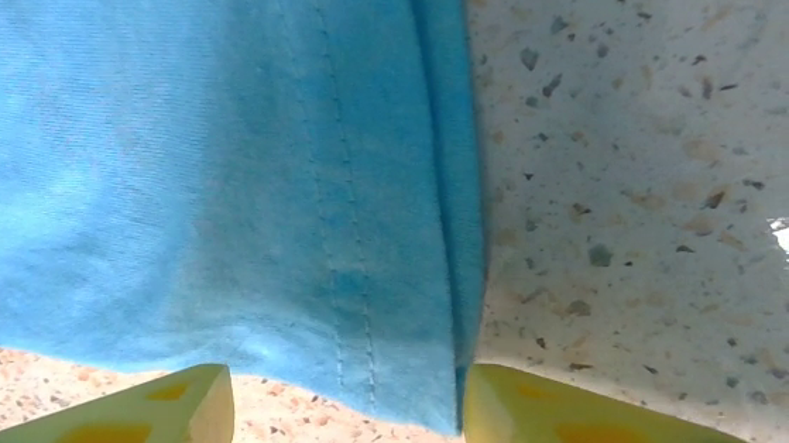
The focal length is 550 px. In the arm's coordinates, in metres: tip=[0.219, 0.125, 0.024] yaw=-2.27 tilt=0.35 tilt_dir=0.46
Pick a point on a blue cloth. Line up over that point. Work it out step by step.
Blue cloth: pixel (182, 138)
Spot straight below the gripper: (365, 355)
Gap right in the picture ≈ -0.037 m
Gap up in the picture ≈ 0.038 m
Picture right, in the arm's axes = (cos(yaw), sin(yaw)) = (cos(-2.27), sin(-2.27)) = (-0.644, -0.765)
Picture up, in the arm's axes = (-sin(yaw), cos(yaw)) = (0.765, -0.644)
Move = gap right × picture right + gap up × picture up = -0.037 × (-0.644, -0.765) + 0.038 × (0.765, -0.644) = (0.053, 0.004) m
New position = tip + move = (0.219, 0.125) + (0.053, 0.004) = (0.272, 0.129) m
Distance to move = √(0.053² + 0.004²) = 0.053 m
Already lined up (within 0.02 m)? 0.053 ≥ 0.02, so no
